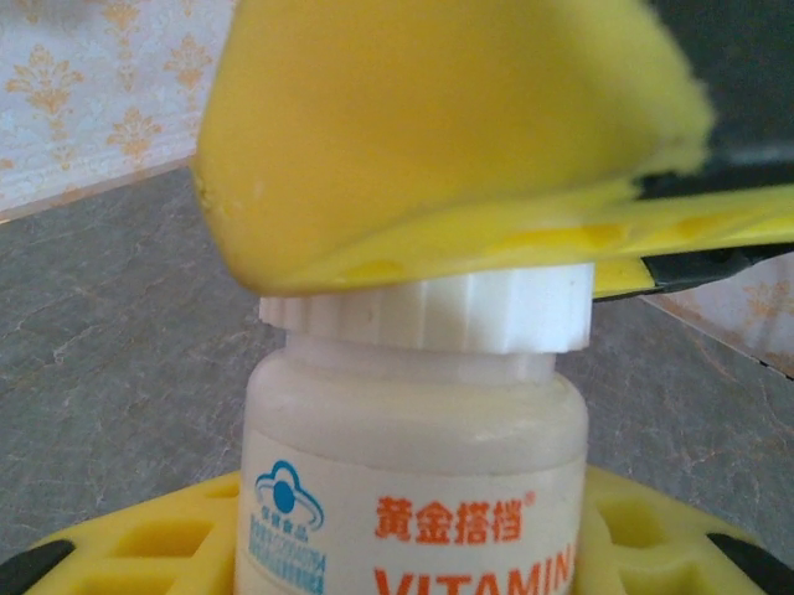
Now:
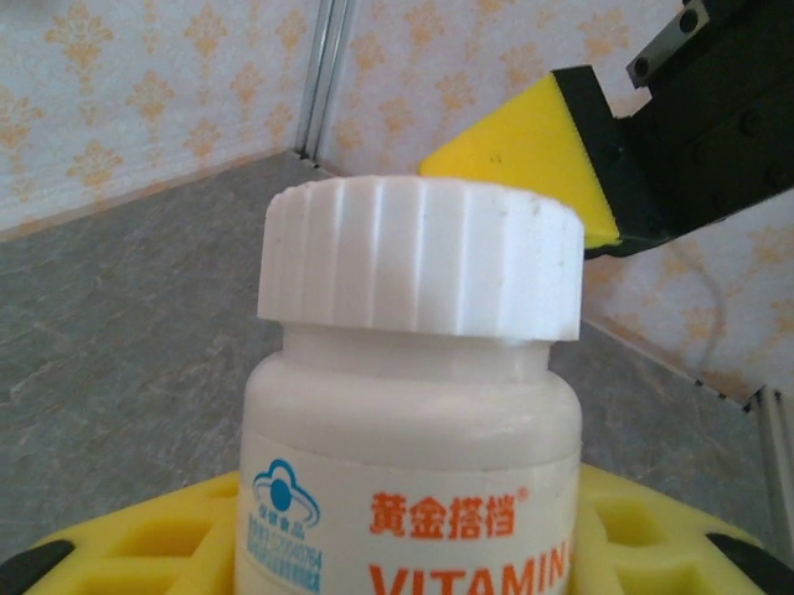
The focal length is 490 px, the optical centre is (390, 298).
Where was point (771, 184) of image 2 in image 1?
moved
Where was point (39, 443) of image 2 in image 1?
[81, 405]
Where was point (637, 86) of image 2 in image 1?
moved
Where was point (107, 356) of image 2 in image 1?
[147, 321]
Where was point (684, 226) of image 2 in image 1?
moved
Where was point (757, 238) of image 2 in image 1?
out of view
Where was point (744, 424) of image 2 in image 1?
out of view
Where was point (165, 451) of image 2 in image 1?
[206, 417]
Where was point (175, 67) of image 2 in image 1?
[213, 32]
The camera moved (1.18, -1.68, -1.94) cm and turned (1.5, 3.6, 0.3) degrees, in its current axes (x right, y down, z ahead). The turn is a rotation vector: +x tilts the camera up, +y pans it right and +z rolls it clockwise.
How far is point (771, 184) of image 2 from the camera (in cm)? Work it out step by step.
Match in image 1: it moved, so can't triangulate
Depth by eye: about 12.3 cm
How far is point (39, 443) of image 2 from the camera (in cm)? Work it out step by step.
Match in image 1: (81, 405)
Lens distortion: small
Corrected for the turn = (81, 405) rotated by (-1.5, -3.6, -0.3) degrees = (35, 425)
Shift in y = 425 - 443 = -18 px
Pixels from centre = 425 - 298 = 127 px
Depth = (focal length * move down - pixels from centre * move ahead) / shift = (490 * (-1.68) - 127 * (-1.94)) / (-18) = (-823.2 - (-246.38)) / (-18) = -576.82 / (-18) = 32.0 cm
